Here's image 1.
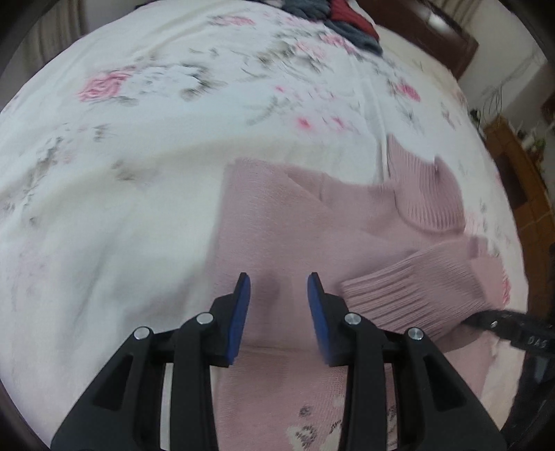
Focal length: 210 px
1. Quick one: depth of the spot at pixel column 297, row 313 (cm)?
14.9 cm
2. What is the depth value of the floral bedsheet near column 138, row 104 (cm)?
18.6 cm
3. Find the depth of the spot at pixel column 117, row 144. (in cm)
15.8 cm
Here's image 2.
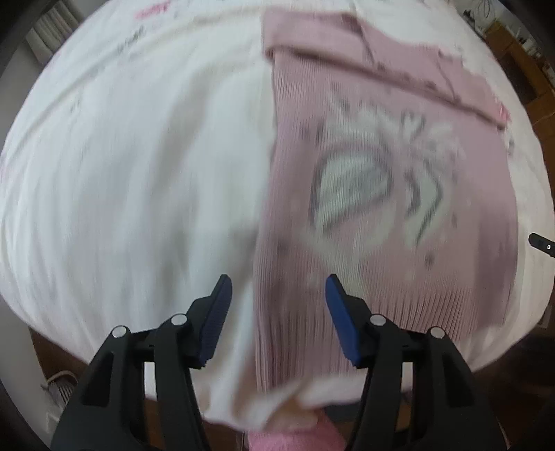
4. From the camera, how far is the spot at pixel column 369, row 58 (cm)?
22.2 cm
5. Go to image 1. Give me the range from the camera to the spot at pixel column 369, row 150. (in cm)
26.7 cm
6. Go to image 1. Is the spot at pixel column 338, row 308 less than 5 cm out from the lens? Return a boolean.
False
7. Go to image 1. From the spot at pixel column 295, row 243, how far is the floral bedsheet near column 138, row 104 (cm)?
24.9 cm
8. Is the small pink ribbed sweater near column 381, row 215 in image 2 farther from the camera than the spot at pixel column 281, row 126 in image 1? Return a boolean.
False
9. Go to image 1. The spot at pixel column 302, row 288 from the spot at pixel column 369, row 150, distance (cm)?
22.1 cm
